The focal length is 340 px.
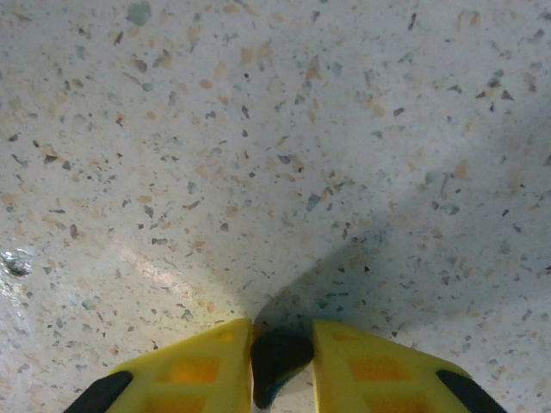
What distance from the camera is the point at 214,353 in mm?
71

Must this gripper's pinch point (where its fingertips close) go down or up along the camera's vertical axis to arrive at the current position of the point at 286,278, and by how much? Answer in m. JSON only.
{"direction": "up", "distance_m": 0.017}

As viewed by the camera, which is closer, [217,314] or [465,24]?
[465,24]

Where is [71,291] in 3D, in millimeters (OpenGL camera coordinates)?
(-57, -22, -92)

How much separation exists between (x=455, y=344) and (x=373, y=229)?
0.043 metres

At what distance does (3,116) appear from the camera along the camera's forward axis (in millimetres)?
77

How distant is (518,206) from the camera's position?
3.11 inches

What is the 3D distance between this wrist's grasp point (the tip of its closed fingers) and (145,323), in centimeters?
3.8

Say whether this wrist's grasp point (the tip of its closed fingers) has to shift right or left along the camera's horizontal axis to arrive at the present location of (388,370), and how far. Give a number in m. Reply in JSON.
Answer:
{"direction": "right", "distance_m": 0.022}

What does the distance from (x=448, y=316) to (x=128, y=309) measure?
8.7 centimetres

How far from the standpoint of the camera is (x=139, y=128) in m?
0.077

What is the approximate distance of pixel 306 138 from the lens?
0.249 feet

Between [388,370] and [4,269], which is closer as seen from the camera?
[388,370]

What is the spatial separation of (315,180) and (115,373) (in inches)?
2.24

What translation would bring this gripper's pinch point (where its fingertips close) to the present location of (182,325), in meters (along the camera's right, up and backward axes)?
(-0.028, 0.002, -0.001)

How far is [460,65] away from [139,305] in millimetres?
97

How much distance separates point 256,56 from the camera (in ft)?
0.231

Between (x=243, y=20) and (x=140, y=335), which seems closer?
(x=243, y=20)

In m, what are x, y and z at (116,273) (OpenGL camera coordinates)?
(-0.043, -0.017, -0.089)

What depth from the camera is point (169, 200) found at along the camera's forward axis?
82 mm

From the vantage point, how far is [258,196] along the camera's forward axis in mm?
81

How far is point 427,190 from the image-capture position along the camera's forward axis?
0.258 feet

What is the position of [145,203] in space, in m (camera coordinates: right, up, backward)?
(-0.032, 0.002, -0.082)

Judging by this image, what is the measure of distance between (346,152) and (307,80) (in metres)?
0.018
